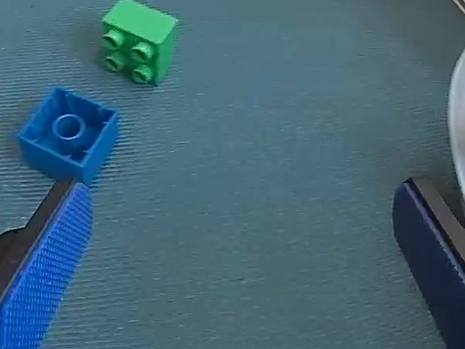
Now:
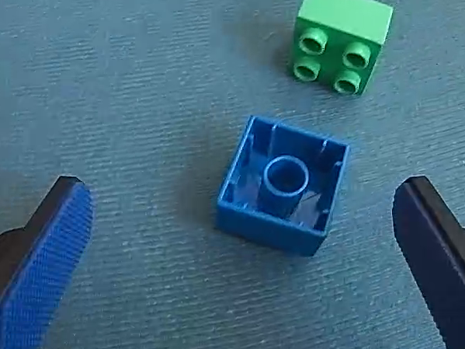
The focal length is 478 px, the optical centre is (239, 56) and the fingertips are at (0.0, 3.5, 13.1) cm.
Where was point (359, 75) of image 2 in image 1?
[150, 68]
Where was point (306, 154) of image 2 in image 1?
[87, 115]
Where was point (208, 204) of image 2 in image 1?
[17, 140]
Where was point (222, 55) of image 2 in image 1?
[65, 48]
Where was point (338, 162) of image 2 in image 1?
[104, 122]
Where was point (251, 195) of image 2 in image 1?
[43, 136]
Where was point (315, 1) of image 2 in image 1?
[118, 11]
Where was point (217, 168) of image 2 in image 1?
[28, 118]
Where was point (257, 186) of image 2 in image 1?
[48, 131]
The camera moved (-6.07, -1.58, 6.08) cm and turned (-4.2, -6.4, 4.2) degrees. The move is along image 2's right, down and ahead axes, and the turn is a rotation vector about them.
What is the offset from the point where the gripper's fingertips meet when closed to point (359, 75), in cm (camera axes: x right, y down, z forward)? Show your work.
In image 1: (150, 68)
Lens distortion: small
With the camera's turn undone = (150, 68) rotated by (4.2, 6.4, -4.2) degrees = (204, 37)
Disparity in x = 204 - 359 = -155 px
Pixels from centre = 204 - 239 = -35 px
Depth = (focal length * move right - pixels from centre * move ahead) / disparity = (478 * (-6.07) - (-35) * 6.08) / (-155) = (-2901.46 - (-212.8)) / (-155) = -2688.66 / (-155) = 17.3 cm
Right of the camera = (x - centre x) * depth / focal length = (359 - 239) * 17.3 / 478 = 4.3 cm
Down from the camera = (y - centre y) * depth / focal length = (75 - 56) * 17.3 / 478 = 0.7 cm
Offset = (right, down, depth) - fingertips = (4.3, 0.7, 17.3) - (0.0, 3.5, 13.1) = (4.3, -2.8, 4.2) cm
Between the fingers? no
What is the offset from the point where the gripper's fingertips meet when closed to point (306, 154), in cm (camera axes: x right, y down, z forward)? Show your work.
In image 1: (87, 115)
Lens distortion: small
With the camera's turn undone = (87, 115) rotated by (4.2, 6.4, -4.2) degrees = (148, 87)
Disparity in x = 148 - 306 = -158 px
Pixels from centre = 148 - 239 = -91 px
Depth = (focal length * move right - pixels from centre * move ahead) / disparity = (478 * (-6.07) - (-91) * 6.08) / (-158) = (-2901.46 - (-553.28)) / (-158) = -2348.18 / (-158) = 14.9 cm
Right of the camera = (x - centre x) * depth / focal length = (306 - 239) * 14.9 / 478 = 2.1 cm
Down from the camera = (y - centre y) * depth / focal length = (154 - 56) * 14.9 / 478 = 3.1 cm
Offset = (right, down, depth) - fingertips = (2.1, 3.1, 14.9) - (0.0, 3.5, 13.1) = (2.1, -0.4, 1.8) cm
Between the fingers? no
